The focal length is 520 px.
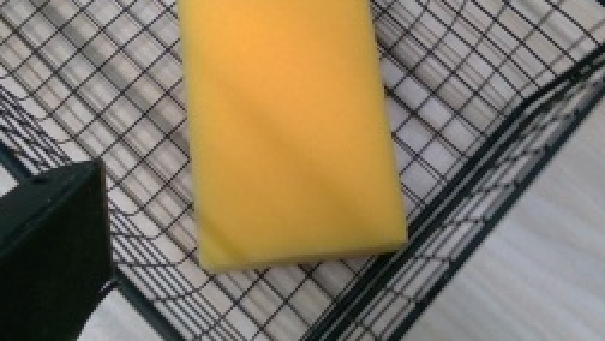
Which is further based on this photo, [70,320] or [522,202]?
[522,202]

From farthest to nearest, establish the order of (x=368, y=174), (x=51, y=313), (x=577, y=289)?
(x=577, y=289)
(x=368, y=174)
(x=51, y=313)

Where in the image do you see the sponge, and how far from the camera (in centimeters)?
[296, 106], 17.9 centimeters

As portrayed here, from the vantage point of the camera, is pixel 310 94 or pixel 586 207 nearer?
pixel 310 94

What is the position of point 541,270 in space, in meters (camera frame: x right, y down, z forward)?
(0.094, 0.039, 0.206)

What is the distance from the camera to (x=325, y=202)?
0.569 feet

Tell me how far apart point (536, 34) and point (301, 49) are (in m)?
0.11

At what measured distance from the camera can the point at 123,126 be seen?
211mm

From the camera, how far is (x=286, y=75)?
0.594 feet

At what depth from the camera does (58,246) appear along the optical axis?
71 mm

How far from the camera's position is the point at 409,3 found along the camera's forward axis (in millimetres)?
225

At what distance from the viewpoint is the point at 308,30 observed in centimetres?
18.4

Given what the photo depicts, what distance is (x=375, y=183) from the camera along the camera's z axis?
175 millimetres

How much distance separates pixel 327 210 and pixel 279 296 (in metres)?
0.05

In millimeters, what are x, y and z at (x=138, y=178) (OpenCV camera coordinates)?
(-65, 3, 207)

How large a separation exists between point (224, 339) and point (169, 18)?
0.435 feet

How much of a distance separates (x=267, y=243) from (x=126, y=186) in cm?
7.1

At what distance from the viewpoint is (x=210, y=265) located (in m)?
0.17
